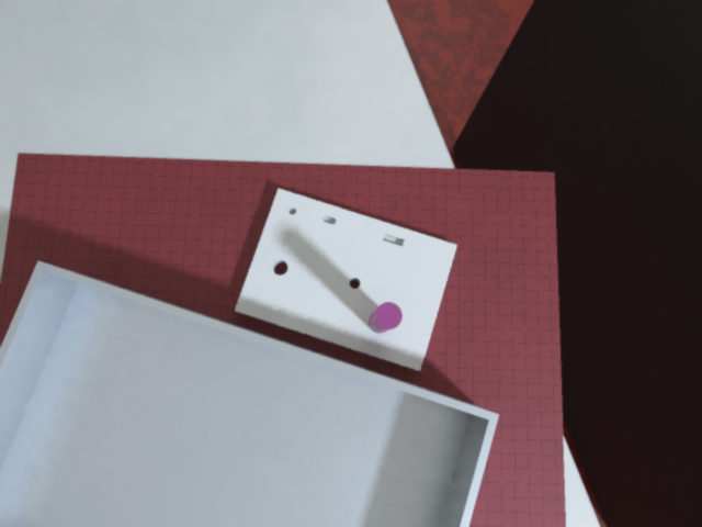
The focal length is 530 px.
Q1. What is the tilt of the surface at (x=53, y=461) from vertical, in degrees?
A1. 90

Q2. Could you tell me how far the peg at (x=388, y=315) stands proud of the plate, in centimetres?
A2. 7

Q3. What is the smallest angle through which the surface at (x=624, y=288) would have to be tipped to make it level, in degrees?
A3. 90

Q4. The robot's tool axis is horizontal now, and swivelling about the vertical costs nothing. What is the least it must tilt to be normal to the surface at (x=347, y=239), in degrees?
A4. 90

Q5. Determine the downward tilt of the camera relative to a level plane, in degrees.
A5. 81

